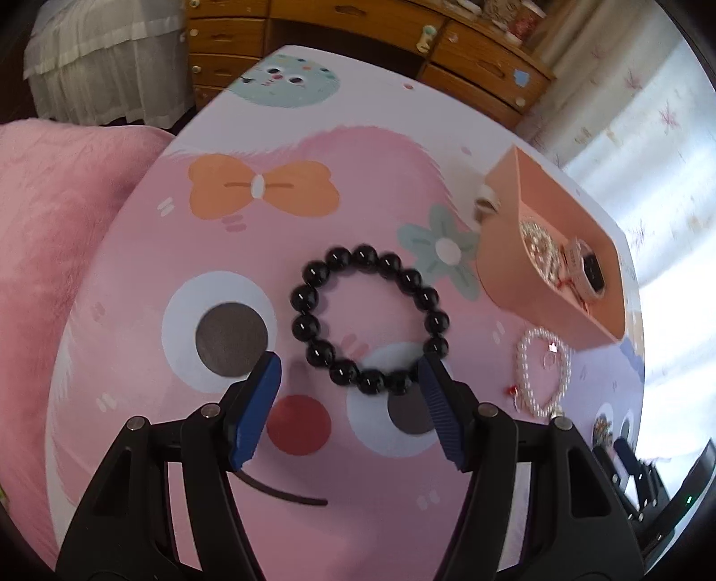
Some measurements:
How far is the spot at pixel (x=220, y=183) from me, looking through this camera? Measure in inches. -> approx. 6.5 in
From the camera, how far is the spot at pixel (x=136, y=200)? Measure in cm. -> approx. 14.5 cm
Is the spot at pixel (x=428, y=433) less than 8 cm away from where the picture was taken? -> nope
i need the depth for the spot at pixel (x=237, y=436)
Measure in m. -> approx. 0.066 m
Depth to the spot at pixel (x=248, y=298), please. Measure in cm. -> approx. 14.4 cm
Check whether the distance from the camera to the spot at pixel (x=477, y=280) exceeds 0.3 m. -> nope
